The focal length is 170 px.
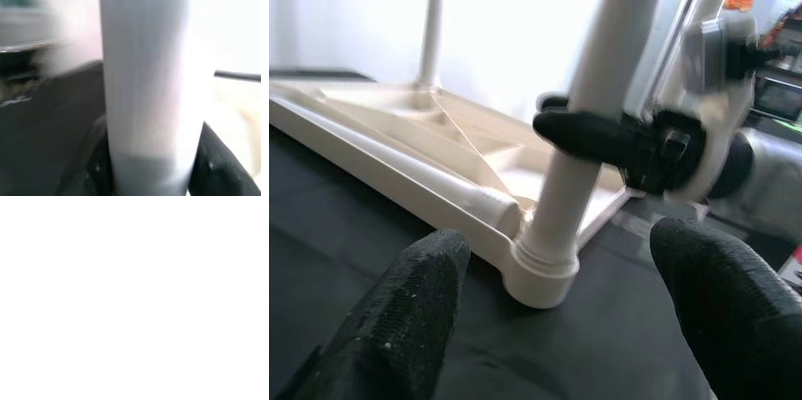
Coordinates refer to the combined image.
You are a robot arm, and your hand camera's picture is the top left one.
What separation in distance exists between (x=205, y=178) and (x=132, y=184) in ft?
0.089

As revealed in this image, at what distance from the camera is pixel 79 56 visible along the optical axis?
2.901ft

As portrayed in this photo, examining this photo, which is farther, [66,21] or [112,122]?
[66,21]

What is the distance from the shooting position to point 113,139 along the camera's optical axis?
0.197 feet

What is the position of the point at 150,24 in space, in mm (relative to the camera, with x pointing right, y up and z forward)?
(5, 19, 44)

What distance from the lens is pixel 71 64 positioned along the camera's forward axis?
884mm

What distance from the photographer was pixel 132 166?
0.059 meters

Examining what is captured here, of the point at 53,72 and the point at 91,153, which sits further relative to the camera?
the point at 53,72

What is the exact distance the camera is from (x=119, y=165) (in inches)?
2.45

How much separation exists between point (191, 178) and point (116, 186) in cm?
3.0

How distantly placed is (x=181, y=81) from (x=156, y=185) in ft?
0.127

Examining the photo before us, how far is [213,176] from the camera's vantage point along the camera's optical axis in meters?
0.059

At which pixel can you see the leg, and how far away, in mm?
(147, 82), 50 mm

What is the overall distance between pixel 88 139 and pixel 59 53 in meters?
0.891

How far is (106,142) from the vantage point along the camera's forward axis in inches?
2.52

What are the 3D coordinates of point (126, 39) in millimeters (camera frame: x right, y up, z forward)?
(-1, 17, 49)

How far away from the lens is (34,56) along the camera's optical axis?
2.672 feet
